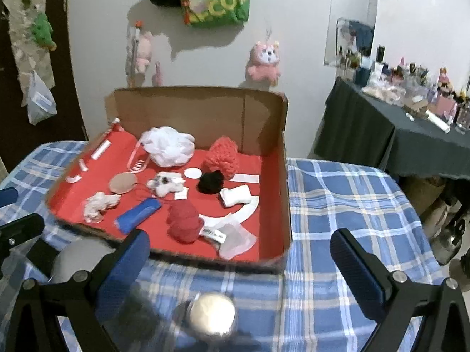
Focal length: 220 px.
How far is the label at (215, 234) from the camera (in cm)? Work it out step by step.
True size ≈ 3.4 cm
Edge pixels: (201, 229), (225, 239)
Size in the image = √((225 − 201)² + (239 − 229)²) = 26 px
Depth = focal length × true size ÷ size in the image = 220 × 3.4 ÷ 26 = 28.8 cm
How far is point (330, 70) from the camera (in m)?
1.112
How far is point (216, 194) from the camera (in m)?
0.355
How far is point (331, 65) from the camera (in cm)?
109.2
